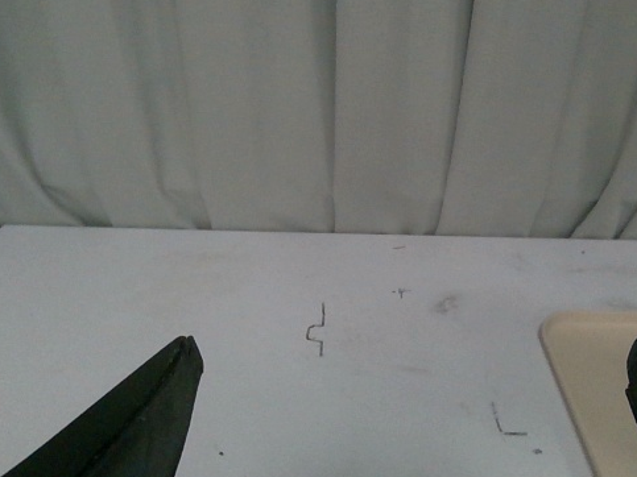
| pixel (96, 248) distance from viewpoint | 60.8cm |
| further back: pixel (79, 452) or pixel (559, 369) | pixel (559, 369) |
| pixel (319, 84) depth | 49.3cm |
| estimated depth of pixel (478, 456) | 36.3cm |
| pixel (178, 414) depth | 9.2cm |
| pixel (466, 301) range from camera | 50.9cm |
